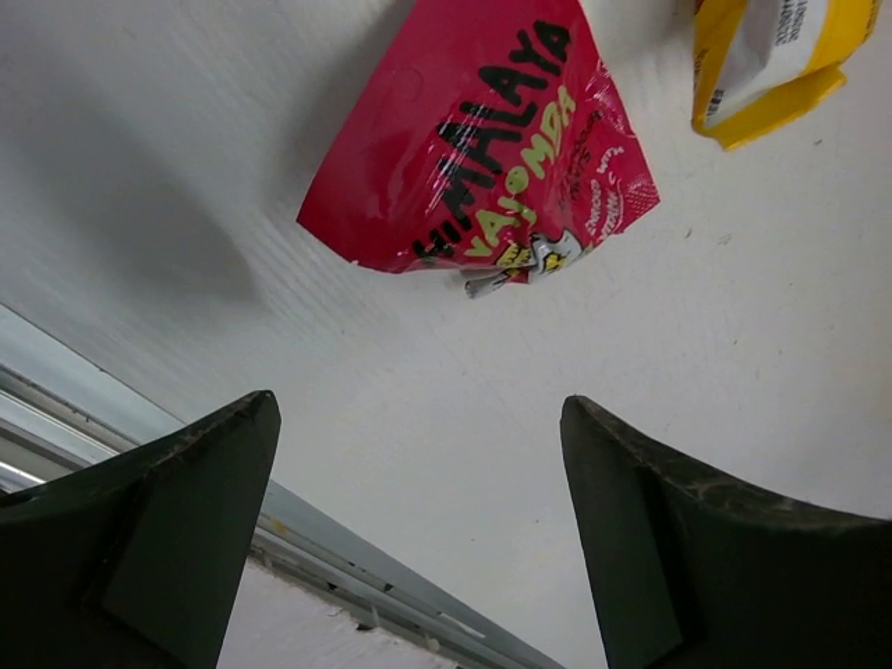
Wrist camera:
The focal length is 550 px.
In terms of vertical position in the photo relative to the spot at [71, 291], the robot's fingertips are further down.
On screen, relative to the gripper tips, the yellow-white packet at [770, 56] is higher.
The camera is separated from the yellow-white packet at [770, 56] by 5.1 in.
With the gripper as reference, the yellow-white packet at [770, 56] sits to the right.
